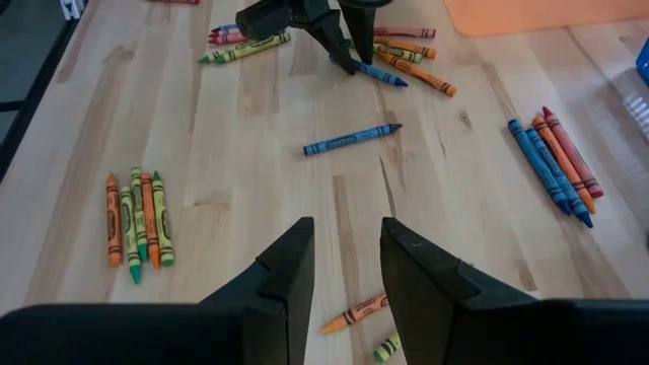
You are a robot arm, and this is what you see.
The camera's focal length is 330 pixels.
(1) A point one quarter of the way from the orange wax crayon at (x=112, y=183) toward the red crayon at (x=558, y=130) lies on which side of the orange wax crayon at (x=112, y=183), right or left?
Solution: right
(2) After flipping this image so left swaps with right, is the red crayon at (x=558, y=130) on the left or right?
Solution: left
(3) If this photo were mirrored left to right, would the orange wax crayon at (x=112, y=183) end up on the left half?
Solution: no
